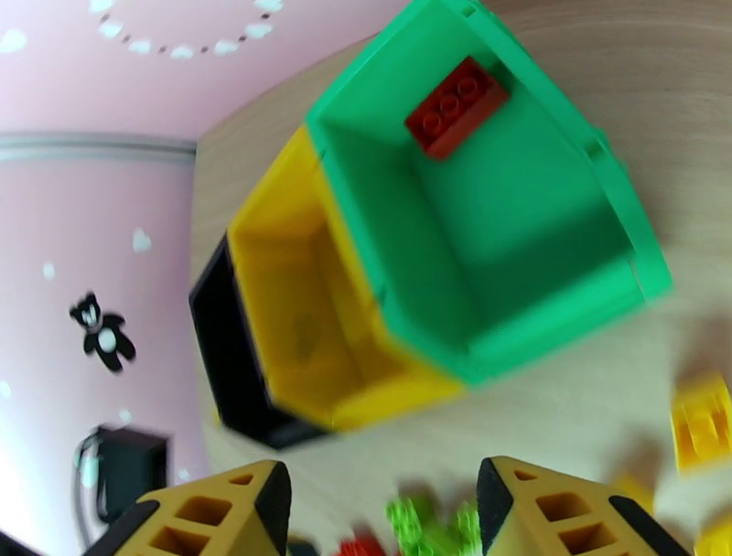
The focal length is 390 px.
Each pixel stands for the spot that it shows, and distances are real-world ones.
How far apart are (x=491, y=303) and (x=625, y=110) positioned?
14.1cm

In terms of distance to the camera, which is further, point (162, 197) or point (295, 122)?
point (162, 197)

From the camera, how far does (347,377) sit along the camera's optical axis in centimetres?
29.1

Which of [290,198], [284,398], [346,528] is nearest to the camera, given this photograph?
[284,398]

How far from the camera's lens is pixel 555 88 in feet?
0.385

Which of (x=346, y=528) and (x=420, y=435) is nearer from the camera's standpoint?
(x=420, y=435)

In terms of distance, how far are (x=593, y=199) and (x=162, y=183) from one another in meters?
0.633

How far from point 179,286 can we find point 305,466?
0.405m

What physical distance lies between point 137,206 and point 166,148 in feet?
0.351

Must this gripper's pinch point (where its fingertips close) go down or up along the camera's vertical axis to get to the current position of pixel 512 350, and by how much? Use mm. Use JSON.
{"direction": "up", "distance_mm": 19}

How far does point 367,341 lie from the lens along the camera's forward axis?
0.967ft

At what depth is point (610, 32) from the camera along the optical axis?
0.499 ft

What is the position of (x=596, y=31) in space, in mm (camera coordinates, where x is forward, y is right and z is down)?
(158, 130, -154)

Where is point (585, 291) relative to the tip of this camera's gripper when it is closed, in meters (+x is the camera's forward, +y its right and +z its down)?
(0.056, 0.085, -0.048)

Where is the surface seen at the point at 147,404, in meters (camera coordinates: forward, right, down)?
(0.566, -0.412, 0.207)

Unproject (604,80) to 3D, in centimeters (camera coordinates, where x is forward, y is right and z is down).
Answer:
(16.3, 12.8, -11.8)

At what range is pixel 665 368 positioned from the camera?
0.153 m

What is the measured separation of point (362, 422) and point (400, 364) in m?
0.050

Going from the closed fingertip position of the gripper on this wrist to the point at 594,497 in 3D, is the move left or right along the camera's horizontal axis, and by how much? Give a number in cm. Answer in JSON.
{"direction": "right", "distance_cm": 4.3}

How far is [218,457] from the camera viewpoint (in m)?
0.553

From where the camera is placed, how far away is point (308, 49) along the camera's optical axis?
308 millimetres

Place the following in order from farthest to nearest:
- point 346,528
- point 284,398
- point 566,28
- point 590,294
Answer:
point 346,528 > point 284,398 > point 566,28 > point 590,294

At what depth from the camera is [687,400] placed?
0.413ft

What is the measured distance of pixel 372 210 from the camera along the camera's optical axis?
0.196 m

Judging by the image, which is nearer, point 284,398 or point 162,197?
point 284,398

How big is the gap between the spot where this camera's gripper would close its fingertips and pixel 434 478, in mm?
197

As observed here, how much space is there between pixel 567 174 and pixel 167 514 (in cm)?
22.1
